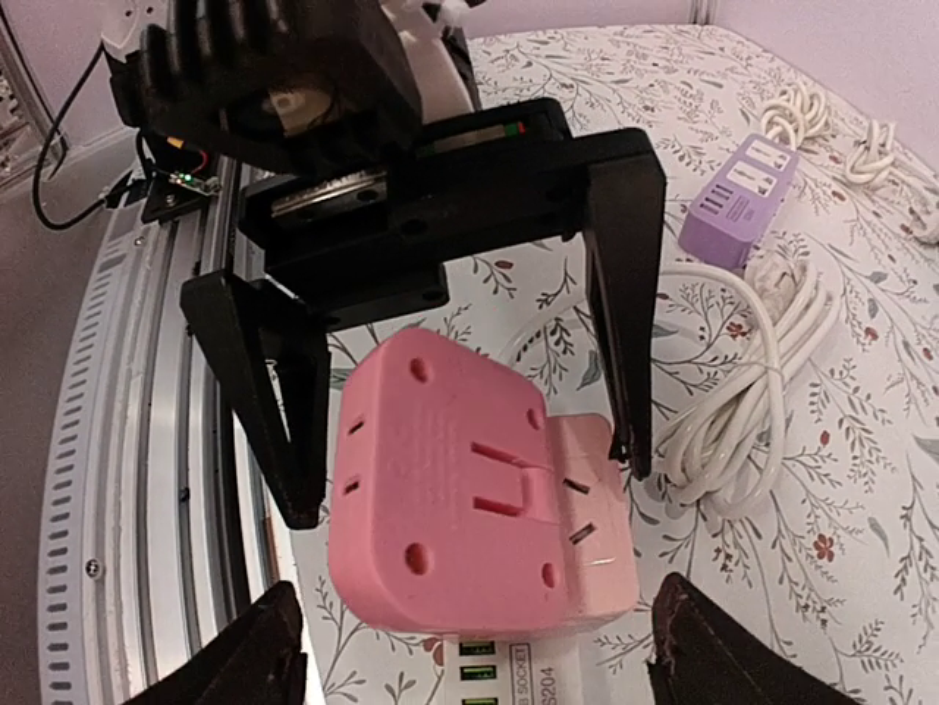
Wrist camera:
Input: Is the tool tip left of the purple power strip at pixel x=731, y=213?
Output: yes
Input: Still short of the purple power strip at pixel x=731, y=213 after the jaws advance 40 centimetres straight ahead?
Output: no
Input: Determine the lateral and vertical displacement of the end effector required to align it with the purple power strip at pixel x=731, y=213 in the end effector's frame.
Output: 16.9 centimetres right, 4.7 centimetres up
